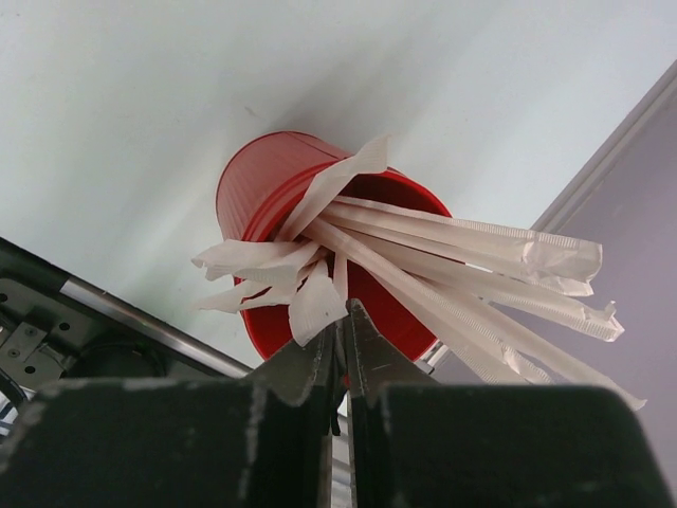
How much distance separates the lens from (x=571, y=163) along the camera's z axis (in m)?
0.392

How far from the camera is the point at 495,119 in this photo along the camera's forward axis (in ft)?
1.138

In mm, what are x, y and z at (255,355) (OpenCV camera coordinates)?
(-75, 84, 353)

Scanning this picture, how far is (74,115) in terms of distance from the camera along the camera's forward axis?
9.83 inches

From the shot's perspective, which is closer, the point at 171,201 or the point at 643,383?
the point at 171,201

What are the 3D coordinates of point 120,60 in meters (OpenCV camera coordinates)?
(-0.135, -0.118, 0.247)

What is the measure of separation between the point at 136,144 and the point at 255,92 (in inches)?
3.32

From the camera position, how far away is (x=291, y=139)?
26.9cm

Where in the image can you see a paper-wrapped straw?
(317,302)

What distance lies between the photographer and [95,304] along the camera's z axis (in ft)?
0.961

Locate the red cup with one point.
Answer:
[259, 191]

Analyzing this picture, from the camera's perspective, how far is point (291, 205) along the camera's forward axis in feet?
0.529

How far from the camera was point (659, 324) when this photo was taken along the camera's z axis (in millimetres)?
349

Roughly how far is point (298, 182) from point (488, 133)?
248mm

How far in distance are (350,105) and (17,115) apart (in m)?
0.208

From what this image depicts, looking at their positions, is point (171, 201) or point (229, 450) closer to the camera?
point (229, 450)

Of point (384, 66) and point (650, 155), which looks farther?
point (650, 155)

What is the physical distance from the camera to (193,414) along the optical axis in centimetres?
3.3

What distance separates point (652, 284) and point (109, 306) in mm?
454
